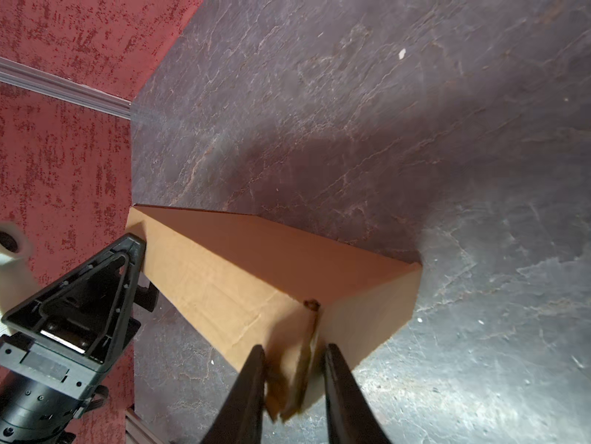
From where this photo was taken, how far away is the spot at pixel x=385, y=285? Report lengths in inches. The spot at pixel x=385, y=285 appears at a camera distance of 5.1 in.
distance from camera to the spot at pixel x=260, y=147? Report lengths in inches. From the lens, the spot at pixel x=260, y=147 is about 12.5 in away.
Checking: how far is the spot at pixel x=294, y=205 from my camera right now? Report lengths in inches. The spot at pixel x=294, y=205 is at a depth of 10.9 in.
